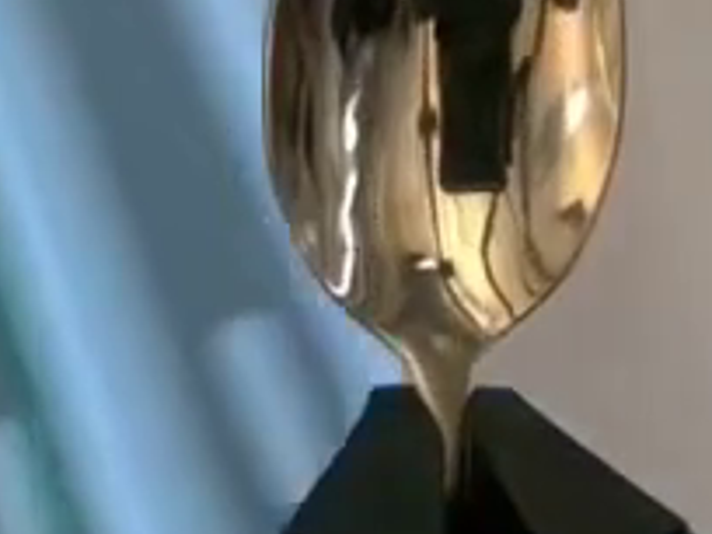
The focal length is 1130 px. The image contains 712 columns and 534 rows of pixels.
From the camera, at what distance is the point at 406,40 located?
0.102 meters

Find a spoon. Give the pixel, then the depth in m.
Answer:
(448,71), 0.101 m

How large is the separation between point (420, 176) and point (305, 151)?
11mm

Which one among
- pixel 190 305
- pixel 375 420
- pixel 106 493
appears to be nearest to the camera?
pixel 375 420

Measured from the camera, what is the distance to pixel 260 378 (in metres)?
0.241

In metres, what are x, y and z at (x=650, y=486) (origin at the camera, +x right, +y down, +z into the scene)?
(0.059, 0.044, 0.230)

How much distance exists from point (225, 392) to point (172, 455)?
0.056 feet

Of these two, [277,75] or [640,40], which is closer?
[277,75]

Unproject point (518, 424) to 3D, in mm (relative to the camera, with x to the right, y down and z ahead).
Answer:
(14, 13, 97)

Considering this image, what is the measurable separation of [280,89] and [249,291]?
0.144m

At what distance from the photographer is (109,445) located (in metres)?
0.224

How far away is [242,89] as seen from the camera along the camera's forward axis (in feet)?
0.854

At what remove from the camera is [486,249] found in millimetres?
101

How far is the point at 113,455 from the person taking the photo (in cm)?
22.3

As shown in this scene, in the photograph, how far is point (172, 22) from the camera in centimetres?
26.8

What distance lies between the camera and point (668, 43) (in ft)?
0.846
